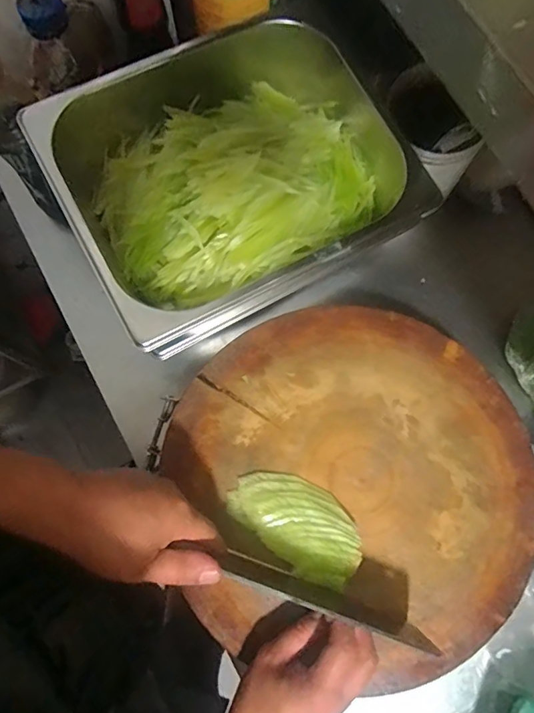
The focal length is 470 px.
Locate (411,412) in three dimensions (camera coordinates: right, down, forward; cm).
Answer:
(14.9, 5.8, 48.6)

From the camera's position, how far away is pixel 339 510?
0.445 meters

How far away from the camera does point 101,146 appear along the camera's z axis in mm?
509

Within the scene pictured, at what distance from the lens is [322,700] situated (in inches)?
14.03

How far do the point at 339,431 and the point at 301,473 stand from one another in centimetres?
5.7

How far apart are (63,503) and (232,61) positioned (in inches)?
18.30

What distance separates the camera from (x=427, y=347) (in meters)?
0.502

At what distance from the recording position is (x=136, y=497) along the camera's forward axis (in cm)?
33.8

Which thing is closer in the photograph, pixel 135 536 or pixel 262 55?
pixel 135 536

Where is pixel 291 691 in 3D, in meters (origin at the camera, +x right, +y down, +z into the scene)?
(0.020, 0.264, 0.360)

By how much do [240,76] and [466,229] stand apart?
1.071 feet

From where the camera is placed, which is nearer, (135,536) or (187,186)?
(135,536)

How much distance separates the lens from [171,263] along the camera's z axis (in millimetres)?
478

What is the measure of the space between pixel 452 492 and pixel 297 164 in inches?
14.36

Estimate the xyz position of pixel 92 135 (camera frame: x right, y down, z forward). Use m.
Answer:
(-0.178, -0.225, 0.491)

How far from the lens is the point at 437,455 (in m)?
0.473

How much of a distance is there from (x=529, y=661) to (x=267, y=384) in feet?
1.298

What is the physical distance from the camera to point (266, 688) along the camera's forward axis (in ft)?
1.216

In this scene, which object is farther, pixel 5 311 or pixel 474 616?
pixel 5 311

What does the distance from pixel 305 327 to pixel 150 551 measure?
27.3cm

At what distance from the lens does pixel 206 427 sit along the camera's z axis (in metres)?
0.481

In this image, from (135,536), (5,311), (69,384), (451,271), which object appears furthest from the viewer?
(69,384)

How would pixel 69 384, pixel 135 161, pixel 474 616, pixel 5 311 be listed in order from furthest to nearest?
pixel 69 384
pixel 5 311
pixel 135 161
pixel 474 616
